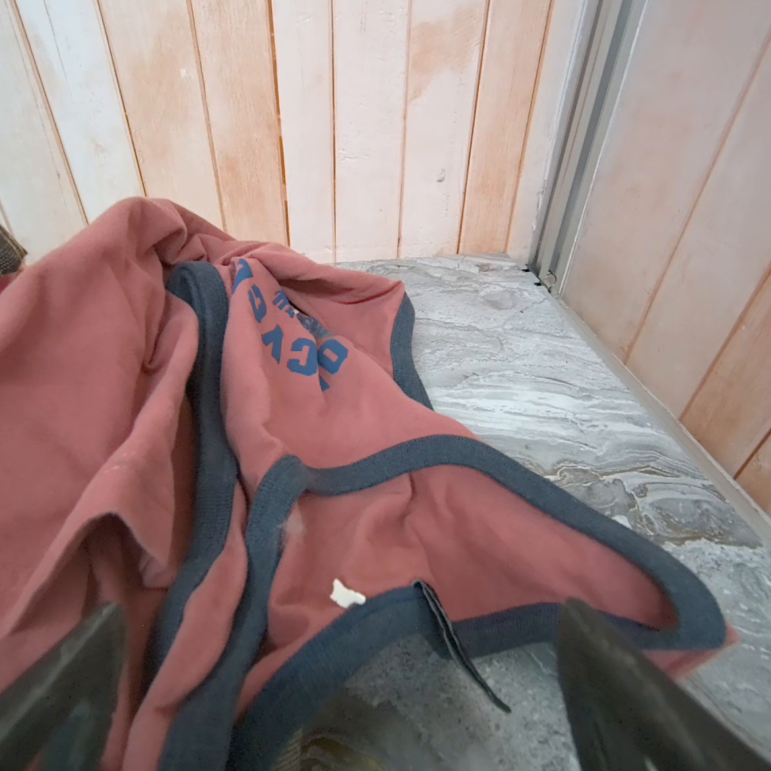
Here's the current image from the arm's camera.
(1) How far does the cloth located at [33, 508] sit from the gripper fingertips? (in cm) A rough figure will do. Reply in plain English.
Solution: Looks like 10 cm.
